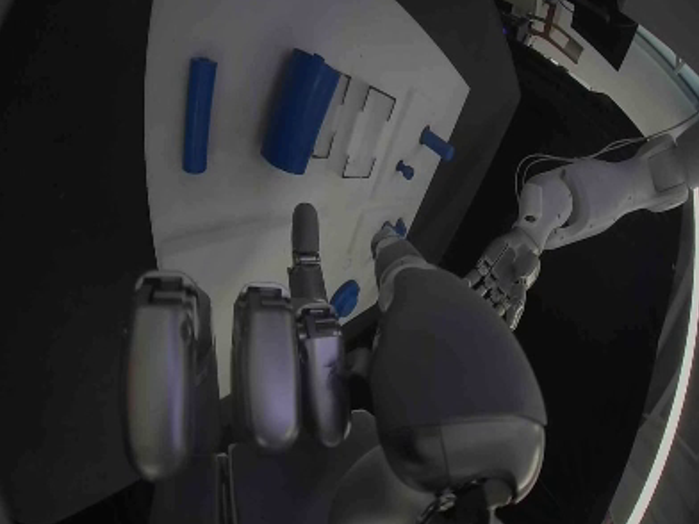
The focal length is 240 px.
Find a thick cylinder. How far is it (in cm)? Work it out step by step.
Position in the image: (298, 111)
Endpoints: (276, 166), (318, 56)
Size in the image = sqrt((318 - 276)^2 + (166 - 56)^2) = 118 px
Physical size ≈ 6.0 cm
Depth = focal length * physical size / size in the image = 240 * 6.0 / 118 = 12.2 cm
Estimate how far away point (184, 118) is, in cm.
10.4
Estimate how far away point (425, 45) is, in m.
0.198
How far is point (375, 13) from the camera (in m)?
0.146
